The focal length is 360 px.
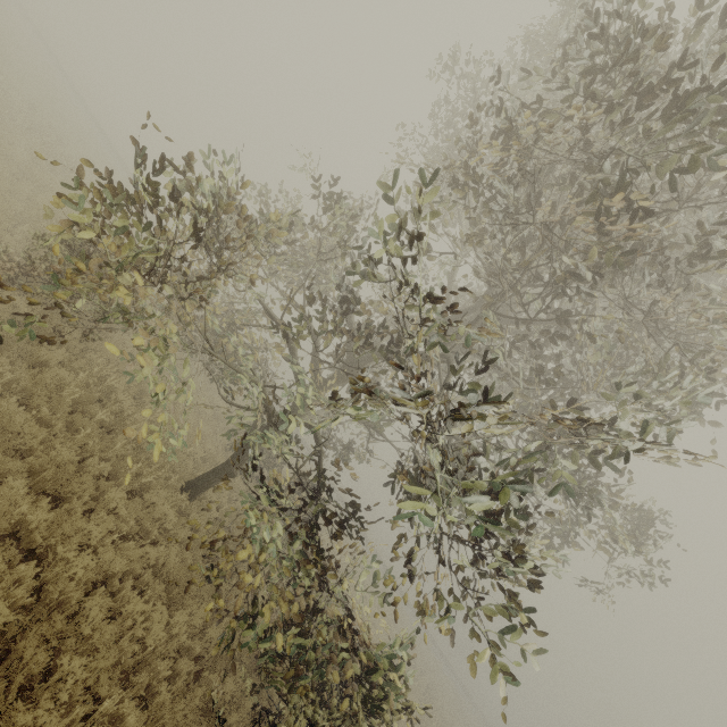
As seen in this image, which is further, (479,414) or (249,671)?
(249,671)

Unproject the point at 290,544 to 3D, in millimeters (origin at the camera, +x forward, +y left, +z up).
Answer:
(6461, 1302, -3220)

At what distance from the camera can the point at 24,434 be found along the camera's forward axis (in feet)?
20.9

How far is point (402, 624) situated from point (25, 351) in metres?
32.9

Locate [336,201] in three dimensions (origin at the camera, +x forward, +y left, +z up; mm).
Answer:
(7668, 563, 3415)

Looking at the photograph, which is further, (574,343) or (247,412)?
(247,412)

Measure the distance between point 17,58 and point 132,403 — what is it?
2624 cm

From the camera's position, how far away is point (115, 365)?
10586mm

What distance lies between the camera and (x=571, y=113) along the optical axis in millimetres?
3641

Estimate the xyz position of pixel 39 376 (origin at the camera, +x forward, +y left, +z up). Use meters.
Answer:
(6.99, 6.23, -0.25)

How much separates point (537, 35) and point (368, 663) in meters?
14.0

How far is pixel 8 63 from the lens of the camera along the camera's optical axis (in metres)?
18.1

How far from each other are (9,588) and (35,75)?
31.0 metres

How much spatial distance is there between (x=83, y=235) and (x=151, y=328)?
10.2ft

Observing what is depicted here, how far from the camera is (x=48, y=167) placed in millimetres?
15305

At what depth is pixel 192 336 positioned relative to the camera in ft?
20.8

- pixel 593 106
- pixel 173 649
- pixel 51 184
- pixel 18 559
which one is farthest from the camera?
pixel 51 184

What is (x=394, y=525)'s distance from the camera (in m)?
4.40

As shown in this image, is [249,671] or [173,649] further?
[249,671]

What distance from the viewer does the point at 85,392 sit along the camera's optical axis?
8.09 m

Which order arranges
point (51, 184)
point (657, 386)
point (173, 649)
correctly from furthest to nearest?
1. point (51, 184)
2. point (173, 649)
3. point (657, 386)
